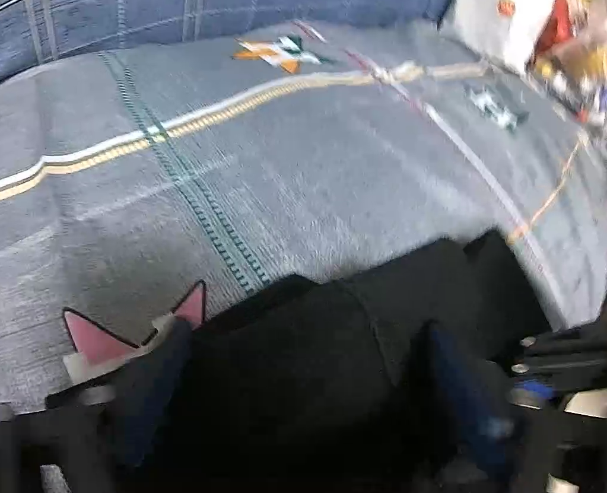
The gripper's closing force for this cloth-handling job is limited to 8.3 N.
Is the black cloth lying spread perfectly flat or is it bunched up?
The black cloth is bunched up, with folds and raised edges.
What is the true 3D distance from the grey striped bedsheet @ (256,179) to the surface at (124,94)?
12.6 cm
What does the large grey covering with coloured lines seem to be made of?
It seems to be made of woven fabric.
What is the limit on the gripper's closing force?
8.3 N
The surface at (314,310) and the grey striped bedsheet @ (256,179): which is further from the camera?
the grey striped bedsheet @ (256,179)
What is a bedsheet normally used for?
A bedsheet is normally used to cover a mattress so people can sleep on it.
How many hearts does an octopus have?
Three hearts
